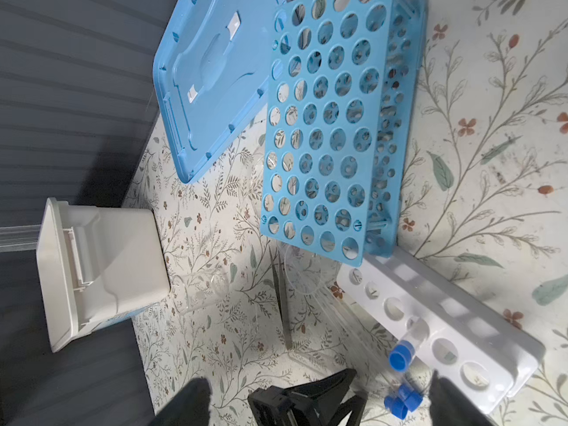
From the camera, how far is the spot at [414, 377]? Answer in a sentence. The estimated depth of the spot at [414, 377] from the camera is 26 centimeters.
From the camera, how far is the spot at [389, 5]? Answer in a sentence. The estimated depth of the spot at [389, 5] from the camera is 20 centimeters.
From the camera, how far is the spot at [255, 349]? Answer in a sentence. The estimated depth of the spot at [255, 349] from the camera is 45 centimeters.
From the camera, how far is the spot at [19, 213]? Answer in a sentence. The estimated depth of the spot at [19, 213] from the camera is 81 centimeters.
From the camera, how far is the spot at [274, 275]? Answer in a sentence. The estimated depth of the spot at [274, 275] from the camera is 40 centimeters.
From the camera, how far is the spot at [471, 210]? Answer in a sentence. The estimated depth of the spot at [471, 210] from the camera is 21 centimeters.
Depth of the spot at [419, 155] from the viewer? Answer in a sentence. Along the camera's viewing axis, the spot at [419, 155] is 24 centimeters out.
